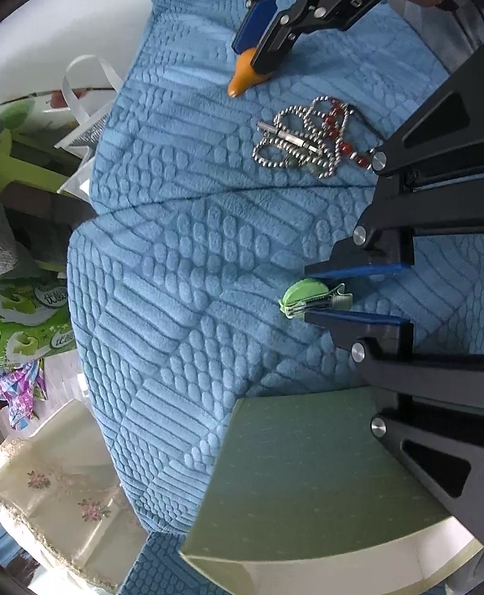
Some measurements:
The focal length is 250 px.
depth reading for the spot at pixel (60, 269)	53.3 centimetres.
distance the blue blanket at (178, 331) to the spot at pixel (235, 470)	9.4 centimetres.
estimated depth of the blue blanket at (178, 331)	15.0 centimetres.
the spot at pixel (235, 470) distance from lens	7.6 centimetres.
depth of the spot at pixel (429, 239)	11.9 centimetres.
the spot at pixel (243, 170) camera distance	13.5 centimetres.
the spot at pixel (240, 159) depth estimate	13.5 centimetres.
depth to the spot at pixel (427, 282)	12.2 centimetres.
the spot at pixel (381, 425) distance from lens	6.2 centimetres.
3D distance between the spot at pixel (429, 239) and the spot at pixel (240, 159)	13.1 centimetres.
